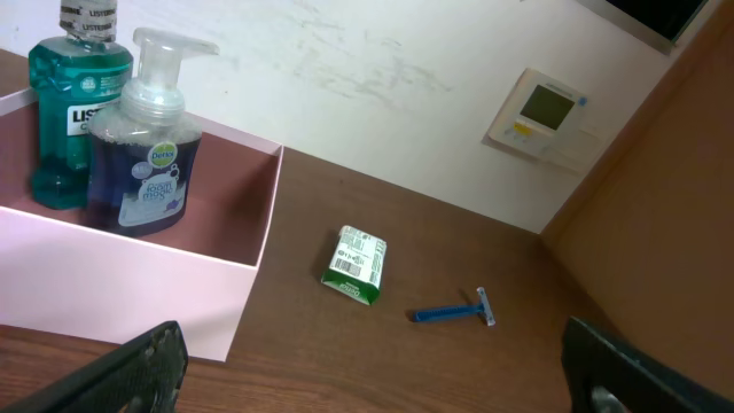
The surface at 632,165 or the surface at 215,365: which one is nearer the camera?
the surface at 215,365
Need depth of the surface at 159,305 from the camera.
223 mm
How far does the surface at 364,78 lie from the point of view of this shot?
565 mm
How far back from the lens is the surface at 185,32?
508 mm
